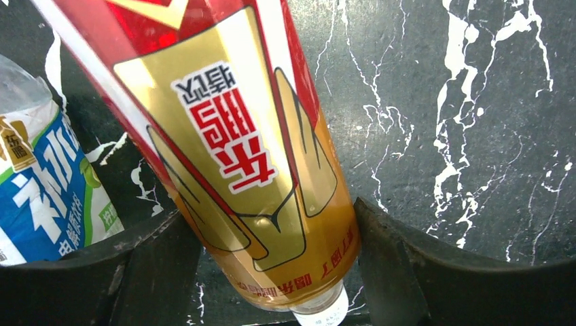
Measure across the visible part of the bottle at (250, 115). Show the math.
Actual span ≈ 5.9 cm
Edge pixels: (160, 179), (310, 74)
Span in pixels = √((310 − 160)² + (179 − 74)²) = 183 px
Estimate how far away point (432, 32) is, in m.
0.147
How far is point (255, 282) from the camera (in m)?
0.112
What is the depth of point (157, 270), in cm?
9.1
